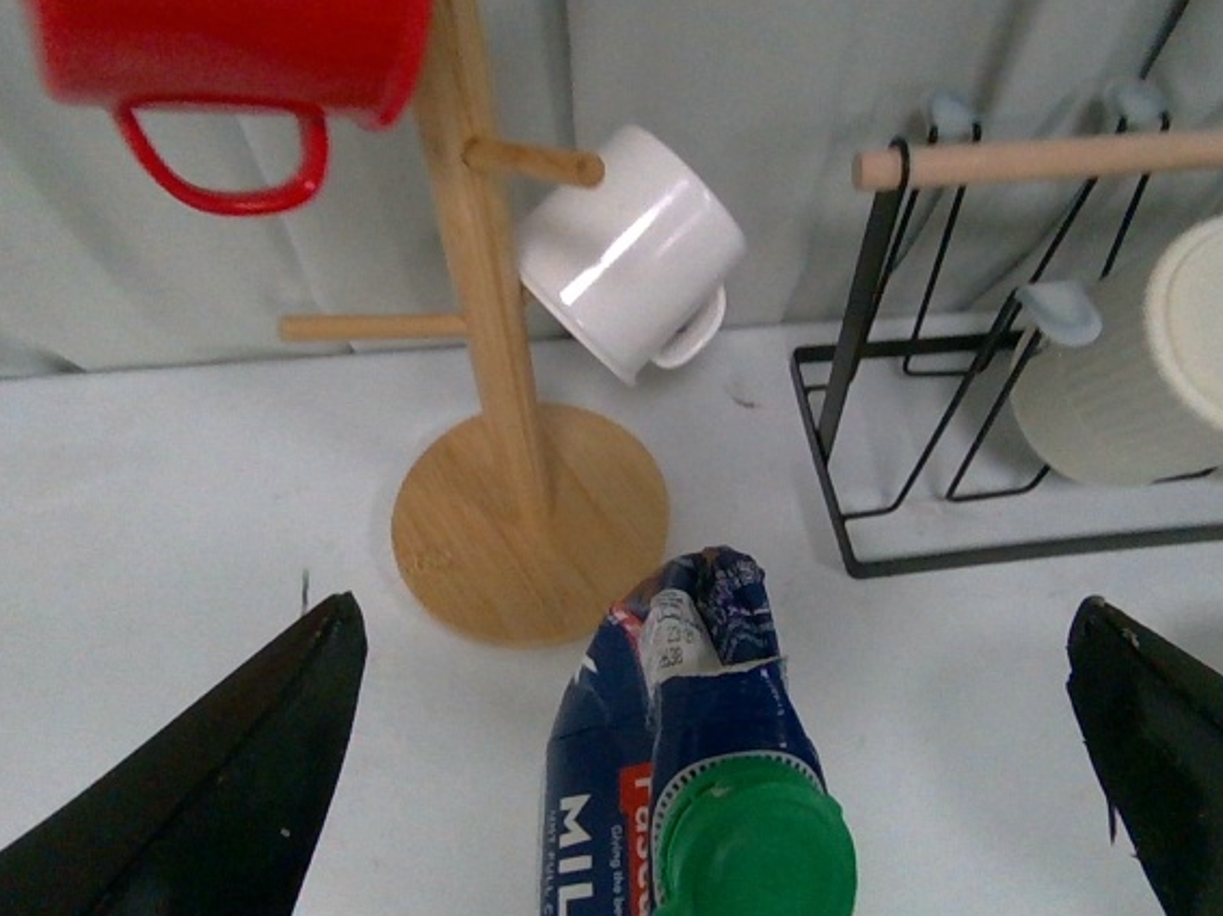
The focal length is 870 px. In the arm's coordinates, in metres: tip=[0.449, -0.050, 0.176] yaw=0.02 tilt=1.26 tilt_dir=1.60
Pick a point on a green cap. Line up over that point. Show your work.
Green cap: pixel (753, 863)
Going straight down, the gripper lands at: (674, 756)
Gap right in the image ≈ 0.011 m
Gap up in the image ≈ -0.015 m
Image right, in the arm's axes = (cos(yaw), sin(yaw)) = (cos(0.02), sin(0.02)) = (1.000, 0.020)
Image up, in the arm's axes = (-sin(yaw), cos(yaw)) = (-0.020, 1.000)
Move = gap right · image right + gap up · image up = 0.011 · (1.000, 0.020) + (-0.015) · (-0.020, 1.000) = (0.011, -0.015) m
Target = tip + move = (0.449, -0.050) + (0.011, -0.015) = (0.460, -0.065) m
Distance to move = √(0.011² + (-0.015)²) = 0.019 m
Lined up before moving (within 0.02 m)? 0.019 < 0.02, so yes
